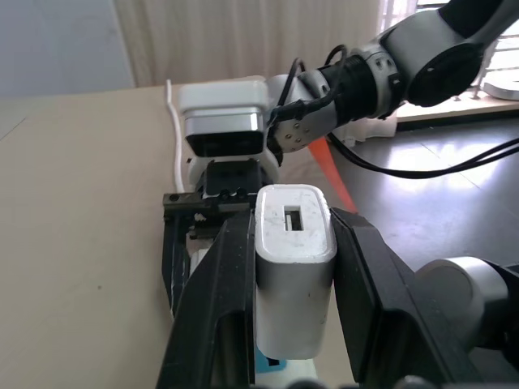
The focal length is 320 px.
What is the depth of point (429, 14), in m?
0.268
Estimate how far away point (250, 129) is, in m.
0.159
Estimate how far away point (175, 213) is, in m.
0.198
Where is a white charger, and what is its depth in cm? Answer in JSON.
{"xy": [293, 259], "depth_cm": 8.2}
